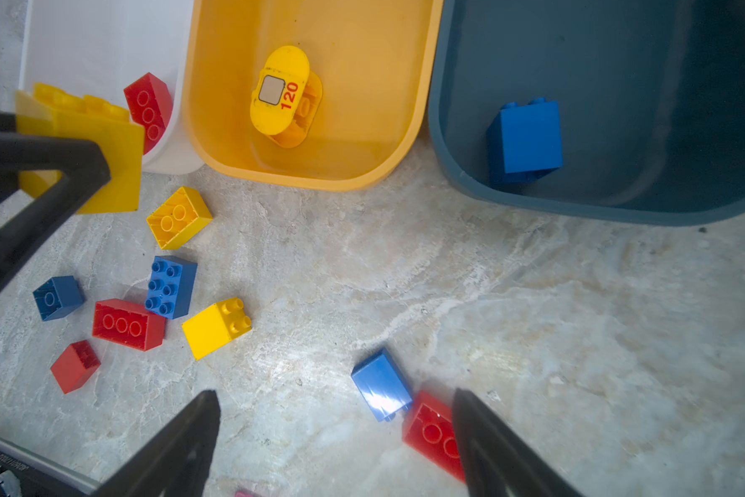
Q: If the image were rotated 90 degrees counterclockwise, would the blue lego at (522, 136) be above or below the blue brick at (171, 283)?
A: Above.
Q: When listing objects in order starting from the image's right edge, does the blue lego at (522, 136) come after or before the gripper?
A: Before.
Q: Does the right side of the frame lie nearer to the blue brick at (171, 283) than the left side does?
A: No.
